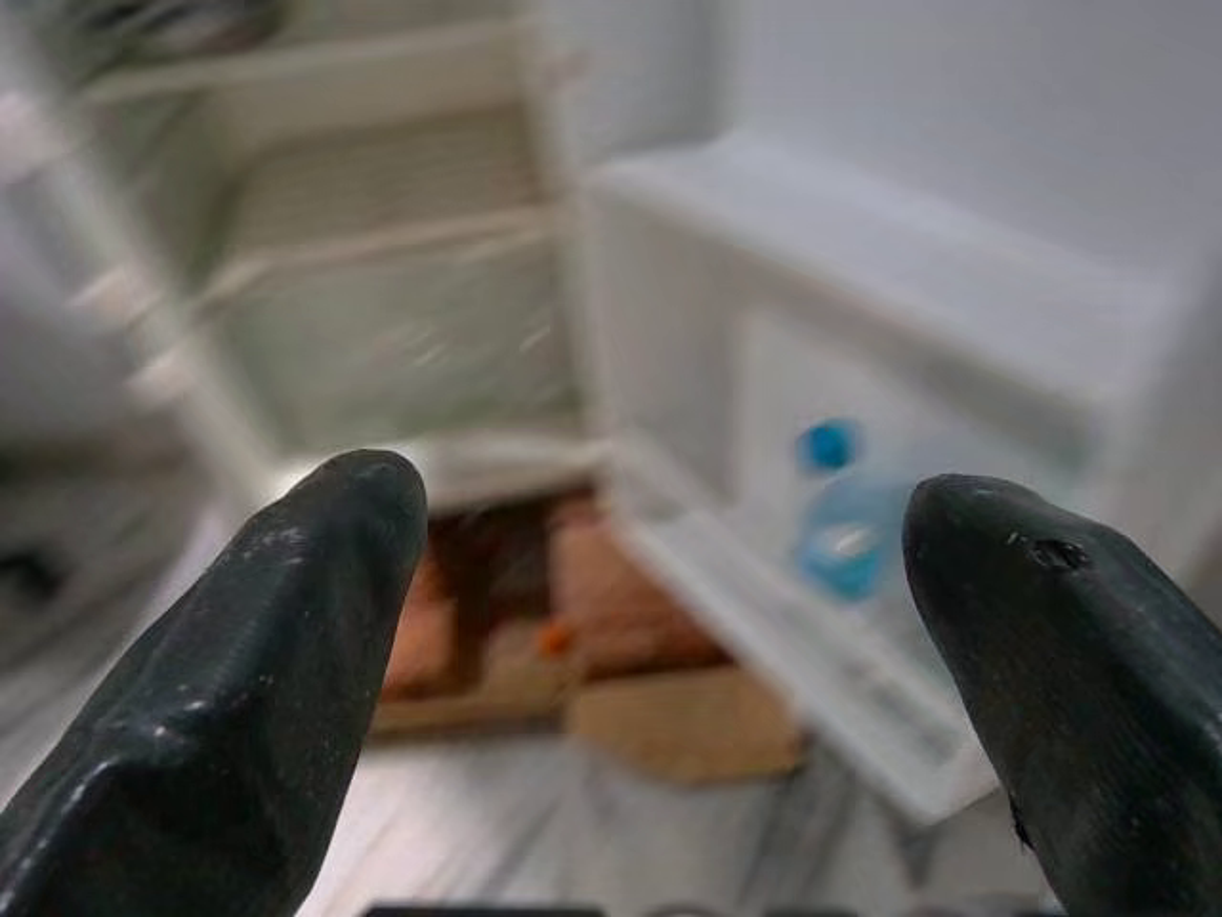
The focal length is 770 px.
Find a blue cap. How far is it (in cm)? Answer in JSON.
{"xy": [829, 447], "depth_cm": 44.8}
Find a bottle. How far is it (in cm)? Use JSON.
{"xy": [846, 553], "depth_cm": 47.5}
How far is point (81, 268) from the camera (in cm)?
56.7
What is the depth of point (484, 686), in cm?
90.2
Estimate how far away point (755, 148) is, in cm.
45.2
